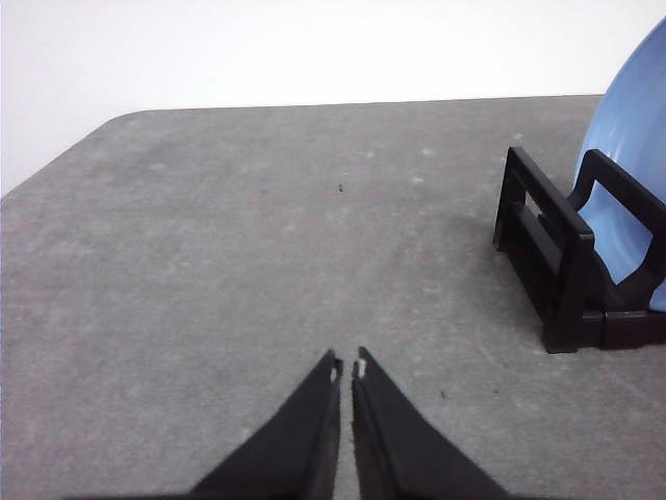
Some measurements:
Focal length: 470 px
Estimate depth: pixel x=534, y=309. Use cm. Depth: 30.7 centimetres.
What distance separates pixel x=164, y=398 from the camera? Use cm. It's 26.3 centimetres away.
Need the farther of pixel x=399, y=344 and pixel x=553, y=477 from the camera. pixel x=399, y=344
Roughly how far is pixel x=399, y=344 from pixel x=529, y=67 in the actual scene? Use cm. approx 53.7 centimetres
